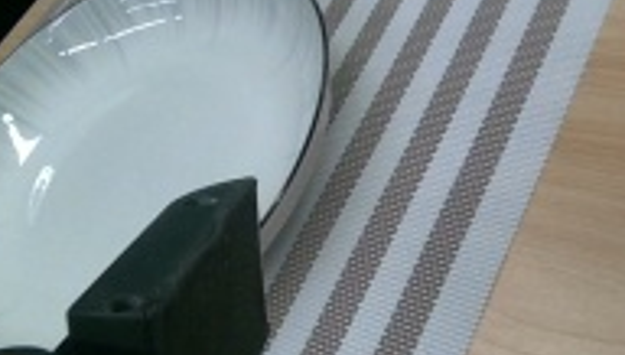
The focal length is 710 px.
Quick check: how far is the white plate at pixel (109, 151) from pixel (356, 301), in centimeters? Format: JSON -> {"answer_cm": 14.3}
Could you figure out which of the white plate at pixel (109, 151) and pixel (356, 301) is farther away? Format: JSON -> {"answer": "white plate at pixel (109, 151)"}
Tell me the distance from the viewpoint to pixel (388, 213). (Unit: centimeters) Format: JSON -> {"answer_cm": 22.4}
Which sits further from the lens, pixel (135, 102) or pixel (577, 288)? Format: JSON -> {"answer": "pixel (135, 102)"}
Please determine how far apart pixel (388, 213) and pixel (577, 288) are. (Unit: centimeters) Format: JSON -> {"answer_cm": 6.6}
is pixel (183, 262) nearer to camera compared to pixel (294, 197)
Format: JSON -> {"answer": true}
